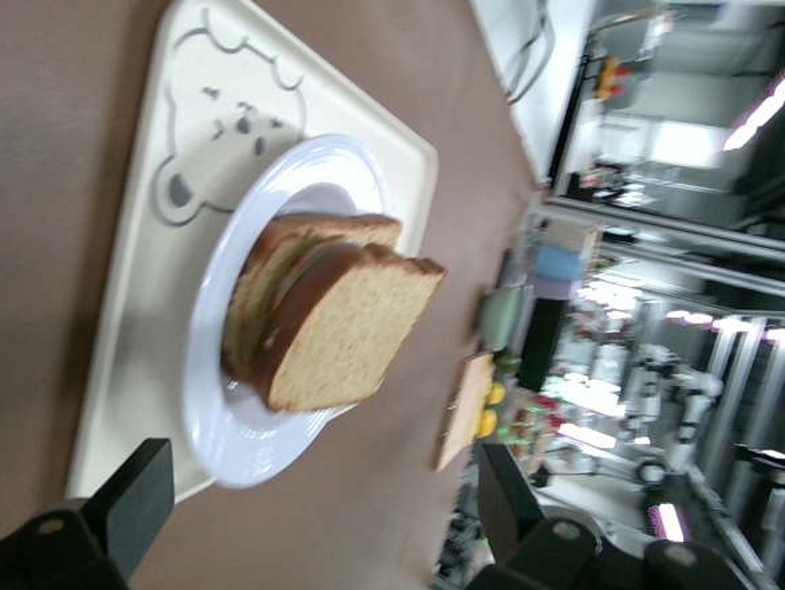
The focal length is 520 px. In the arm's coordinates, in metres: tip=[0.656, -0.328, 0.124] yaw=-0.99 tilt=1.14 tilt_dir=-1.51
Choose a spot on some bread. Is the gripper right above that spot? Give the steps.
Bread: at (336, 329)
Where the gripper would land: (63, 351)
Error right in the picture ≈ 0.115 m
Error up in the picture ≈ -0.045 m (measured in the arm's xy plane; from this camera angle, the point appears above the landing spot)
Picture right, in the arm's axes = (cos(yaw), sin(yaw)) = (cos(-0.99), sin(-0.99)) = (0.549, -0.836)
Picture up, in the arm's axes = (-sin(yaw), cos(yaw)) = (0.836, 0.549)
Move = error right * picture right + error up * picture up = 0.115 * (0.549, -0.836) + (-0.045) * (0.836, 0.549) = (0.026, -0.121) m
Goal = tip + move = (0.656, -0.328) + (0.026, -0.121) = (0.682, -0.449) m
Distance to move = sqrt(0.026^2 + (-0.121)^2) = 0.124 m
Lined up (within 0.02 m)? 0.124 >= 0.02, so no
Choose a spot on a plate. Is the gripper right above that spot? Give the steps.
Plate: at (244, 443)
Where the gripper would land: (63, 351)
Error right in the picture ≈ 0.064 m
Error up in the picture ≈ -0.109 m
Picture right, in the arm's axes = (cos(yaw), sin(yaw)) = (cos(-0.99), sin(-0.99)) = (0.549, -0.836)
Picture up, in the arm's axes = (-sin(yaw), cos(yaw)) = (0.836, 0.549)
Move = error right * picture right + error up * picture up = 0.064 * (0.549, -0.836) + (-0.109) * (0.836, 0.549) = (-0.056, -0.113) m
Goal = tip + move = (0.656, -0.328) + (-0.056, -0.113) = (0.600, -0.441) m
Distance to move = sqrt((-0.056)^2 + (-0.113)^2) = 0.126 m
Lined up (within 0.02 m)? 0.126 >= 0.02, so no
